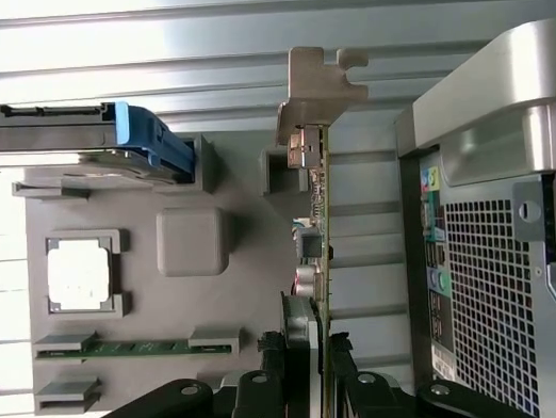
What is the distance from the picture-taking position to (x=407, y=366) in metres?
0.32

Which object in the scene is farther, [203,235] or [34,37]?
[34,37]

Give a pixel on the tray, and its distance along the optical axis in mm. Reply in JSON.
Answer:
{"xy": [245, 174], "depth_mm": 318}

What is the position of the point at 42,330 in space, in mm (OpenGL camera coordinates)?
(-178, -91, -312)

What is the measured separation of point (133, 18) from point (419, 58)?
0.728 feet

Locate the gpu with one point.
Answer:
[316,227]

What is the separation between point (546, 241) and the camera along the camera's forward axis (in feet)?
0.56

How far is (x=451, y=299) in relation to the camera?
0.27 metres

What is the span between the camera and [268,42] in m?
0.33

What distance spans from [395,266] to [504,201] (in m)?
0.13

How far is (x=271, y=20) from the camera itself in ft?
1.07

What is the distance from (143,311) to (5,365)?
4.68 inches

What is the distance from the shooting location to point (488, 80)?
0.18 m

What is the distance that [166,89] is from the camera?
32.5 centimetres

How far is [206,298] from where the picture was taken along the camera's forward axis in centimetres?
31.6

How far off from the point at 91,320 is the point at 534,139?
0.30 metres

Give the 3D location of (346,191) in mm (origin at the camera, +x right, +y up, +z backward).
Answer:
(53, 13, -323)

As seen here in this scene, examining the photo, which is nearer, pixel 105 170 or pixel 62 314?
pixel 105 170

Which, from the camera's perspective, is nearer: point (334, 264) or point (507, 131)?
point (507, 131)
